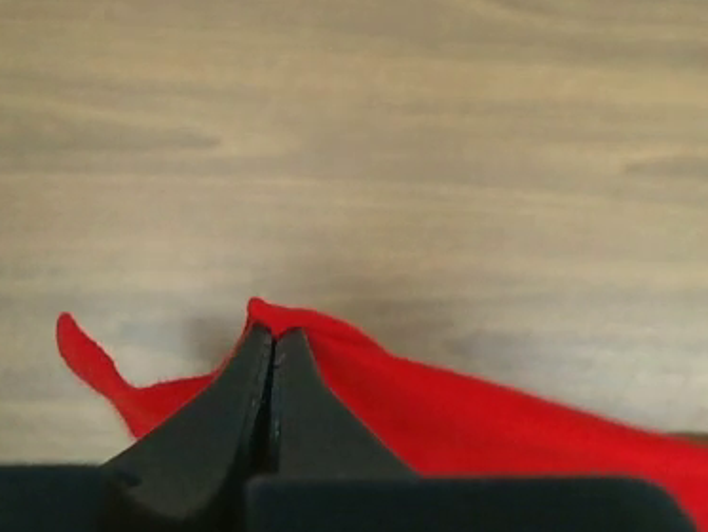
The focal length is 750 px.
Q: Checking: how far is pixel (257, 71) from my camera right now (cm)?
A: 27.2
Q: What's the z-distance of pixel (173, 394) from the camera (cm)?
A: 25.7
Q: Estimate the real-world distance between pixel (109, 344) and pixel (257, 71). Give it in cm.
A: 11.3
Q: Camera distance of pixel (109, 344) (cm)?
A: 26.1
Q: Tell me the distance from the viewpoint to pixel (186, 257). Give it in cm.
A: 26.5
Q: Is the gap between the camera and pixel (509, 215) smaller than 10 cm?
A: No
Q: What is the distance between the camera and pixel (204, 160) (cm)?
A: 26.8
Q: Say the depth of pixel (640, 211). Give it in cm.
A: 27.6
